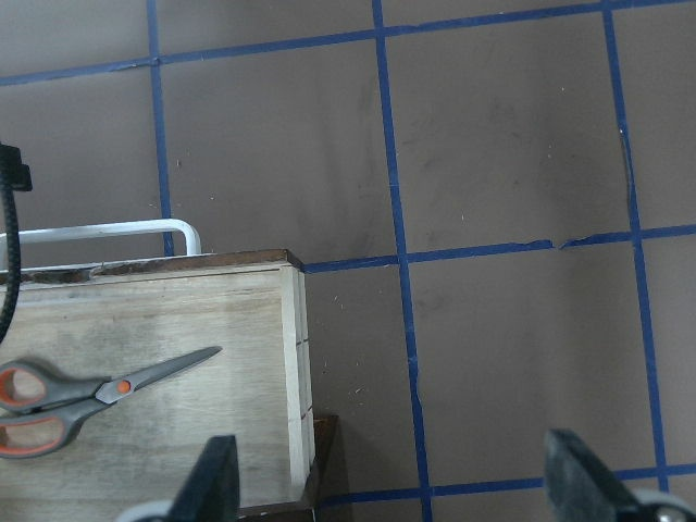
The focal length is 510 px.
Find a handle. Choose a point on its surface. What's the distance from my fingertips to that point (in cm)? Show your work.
Where the fingertips would meet: pixel (387, 444), depth ≈ 16.0 cm
Handle: pixel (33, 435), depth ≈ 40.8 cm
Ahead = object depth - fingertip depth = 40.8 - 16.0 = 24.8 cm
Right of the fingertips ≈ -26.9 cm
Down from the fingertips ≈ 8.3 cm
Straight-line distance = √(ahead² + right² + down²) = √(24.8² + (-26.9)² + 8.3²) = 37.5 cm
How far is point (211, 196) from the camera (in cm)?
53.7
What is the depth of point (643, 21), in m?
0.52
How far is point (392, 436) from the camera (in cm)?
51.8
